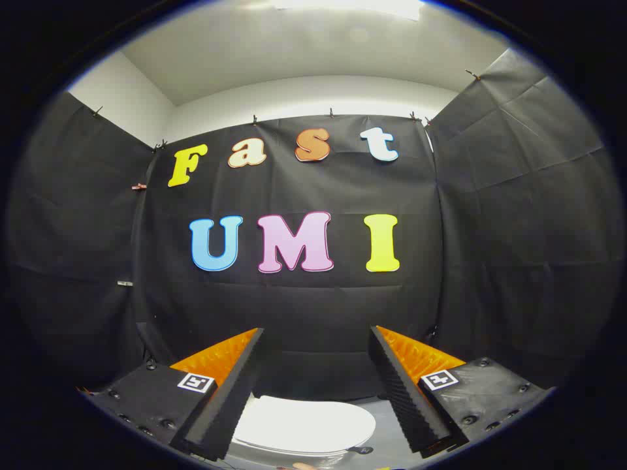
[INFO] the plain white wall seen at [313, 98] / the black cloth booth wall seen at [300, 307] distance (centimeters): 160.1
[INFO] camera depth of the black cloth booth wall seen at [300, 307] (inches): 35.4
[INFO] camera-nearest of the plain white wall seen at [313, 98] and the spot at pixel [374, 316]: spot at pixel [374, 316]
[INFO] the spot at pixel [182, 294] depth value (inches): 37.7
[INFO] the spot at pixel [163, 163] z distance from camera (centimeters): 118.4
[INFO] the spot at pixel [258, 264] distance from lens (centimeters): 95.9
